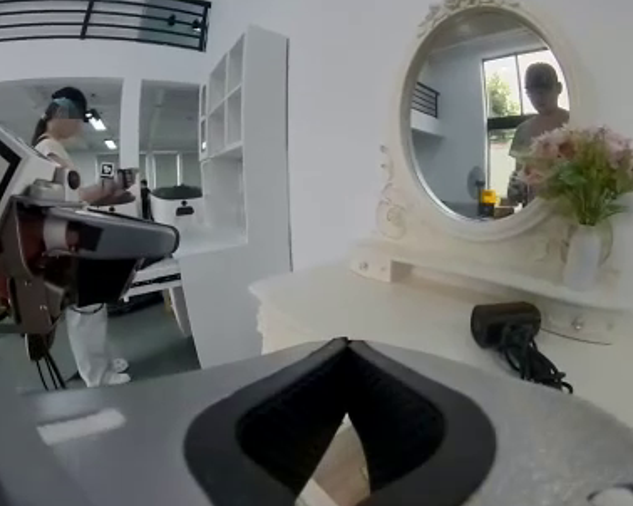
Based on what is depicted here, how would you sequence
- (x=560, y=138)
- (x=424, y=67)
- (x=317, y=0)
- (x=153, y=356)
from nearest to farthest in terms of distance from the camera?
1. (x=560, y=138)
2. (x=424, y=67)
3. (x=317, y=0)
4. (x=153, y=356)

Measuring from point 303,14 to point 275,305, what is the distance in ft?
4.48

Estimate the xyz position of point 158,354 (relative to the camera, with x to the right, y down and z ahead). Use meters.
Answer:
(-1.083, 0.708, 1.591)

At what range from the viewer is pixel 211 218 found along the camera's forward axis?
185.8 centimetres

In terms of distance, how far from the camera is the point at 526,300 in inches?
16.15

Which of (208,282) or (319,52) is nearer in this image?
(319,52)

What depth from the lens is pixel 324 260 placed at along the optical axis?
1.17 metres

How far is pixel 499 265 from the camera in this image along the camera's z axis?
1.703ft

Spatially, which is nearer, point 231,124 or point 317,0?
point 317,0

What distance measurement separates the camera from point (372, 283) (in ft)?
2.38

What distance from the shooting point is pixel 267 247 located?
52.48 inches

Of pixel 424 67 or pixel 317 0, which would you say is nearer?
pixel 424 67

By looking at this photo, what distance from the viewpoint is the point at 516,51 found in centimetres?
36.9

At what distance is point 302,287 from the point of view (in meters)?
0.74

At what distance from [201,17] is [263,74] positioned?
261.8 cm

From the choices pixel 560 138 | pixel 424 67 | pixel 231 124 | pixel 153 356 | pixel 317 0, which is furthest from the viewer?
pixel 153 356

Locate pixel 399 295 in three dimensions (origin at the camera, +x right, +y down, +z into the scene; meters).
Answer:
(0.211, 0.114, 0.631)

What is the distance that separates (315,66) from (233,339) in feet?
4.61

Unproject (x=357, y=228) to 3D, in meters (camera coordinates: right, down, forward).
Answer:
(0.155, -0.091, 0.943)

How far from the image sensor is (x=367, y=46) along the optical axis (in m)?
0.71

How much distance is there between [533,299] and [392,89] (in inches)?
26.73

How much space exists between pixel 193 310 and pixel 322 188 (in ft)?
2.71

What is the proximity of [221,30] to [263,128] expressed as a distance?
72.56 inches
